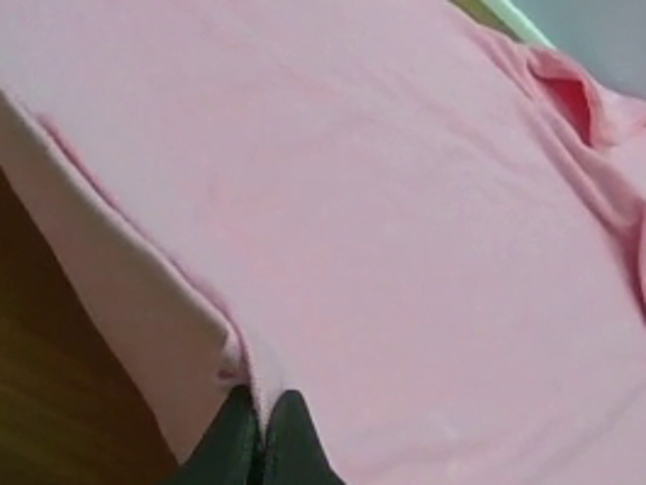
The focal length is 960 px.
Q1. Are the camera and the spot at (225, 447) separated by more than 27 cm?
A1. No.

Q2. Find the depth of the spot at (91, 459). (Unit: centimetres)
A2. 32.0 cm.

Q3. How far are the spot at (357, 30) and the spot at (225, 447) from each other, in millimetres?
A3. 452 mm.

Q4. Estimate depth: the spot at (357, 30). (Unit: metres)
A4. 0.544 m.

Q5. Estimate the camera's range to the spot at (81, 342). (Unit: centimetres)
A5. 33.8 cm.

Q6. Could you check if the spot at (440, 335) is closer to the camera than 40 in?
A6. Yes.

